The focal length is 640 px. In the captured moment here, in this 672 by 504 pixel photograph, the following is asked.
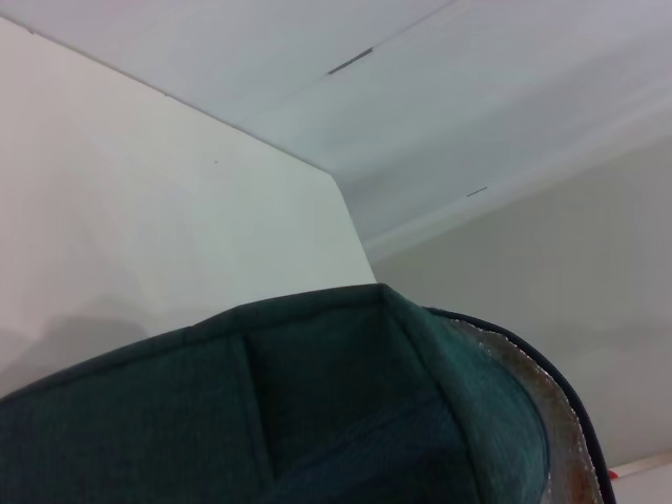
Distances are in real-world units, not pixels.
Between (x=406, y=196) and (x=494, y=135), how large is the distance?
0.195 m

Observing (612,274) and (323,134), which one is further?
(612,274)

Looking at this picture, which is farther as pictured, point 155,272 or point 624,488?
point 624,488

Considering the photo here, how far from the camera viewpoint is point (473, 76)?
661mm

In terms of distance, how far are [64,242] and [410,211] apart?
2.841ft

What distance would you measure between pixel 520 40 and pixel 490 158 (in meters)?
0.384

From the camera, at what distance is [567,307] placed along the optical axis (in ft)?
4.520

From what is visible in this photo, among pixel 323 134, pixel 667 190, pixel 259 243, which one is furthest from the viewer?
pixel 667 190

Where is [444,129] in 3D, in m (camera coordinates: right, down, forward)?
(0.143, -0.155, 0.793)

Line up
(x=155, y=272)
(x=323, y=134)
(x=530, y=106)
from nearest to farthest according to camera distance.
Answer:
(x=155, y=272) → (x=323, y=134) → (x=530, y=106)

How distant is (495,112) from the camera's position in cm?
79.9

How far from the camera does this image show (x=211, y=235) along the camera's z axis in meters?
0.472

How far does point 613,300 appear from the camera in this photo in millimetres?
1351

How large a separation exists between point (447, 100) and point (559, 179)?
695 millimetres

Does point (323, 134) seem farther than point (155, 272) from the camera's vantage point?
Yes

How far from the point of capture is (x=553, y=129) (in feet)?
3.152

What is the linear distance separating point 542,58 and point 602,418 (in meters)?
0.977

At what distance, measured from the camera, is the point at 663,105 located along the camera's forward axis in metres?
1.031

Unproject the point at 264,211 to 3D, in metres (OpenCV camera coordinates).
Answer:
(-0.059, -0.039, 0.575)

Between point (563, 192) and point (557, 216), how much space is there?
52mm

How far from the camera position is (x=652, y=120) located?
110.0cm

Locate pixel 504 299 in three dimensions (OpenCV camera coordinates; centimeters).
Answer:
(38.5, 9.9, 141.1)

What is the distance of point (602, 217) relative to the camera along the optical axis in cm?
133.1
